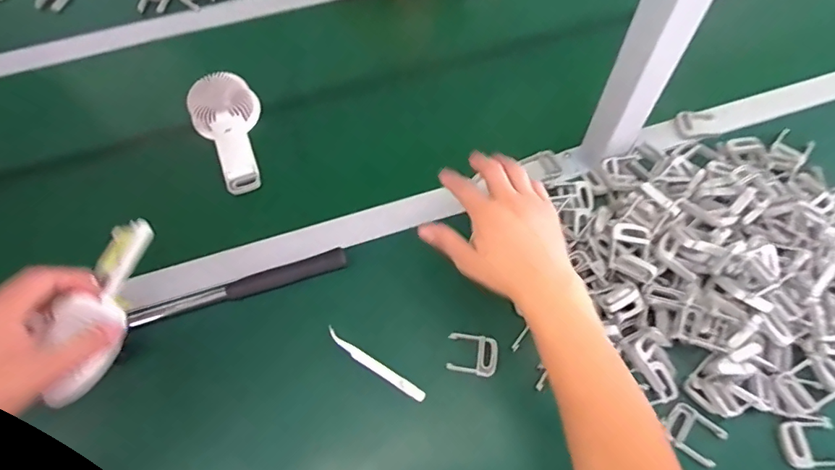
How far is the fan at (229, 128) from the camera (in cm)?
63.4
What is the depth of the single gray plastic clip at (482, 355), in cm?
50.1
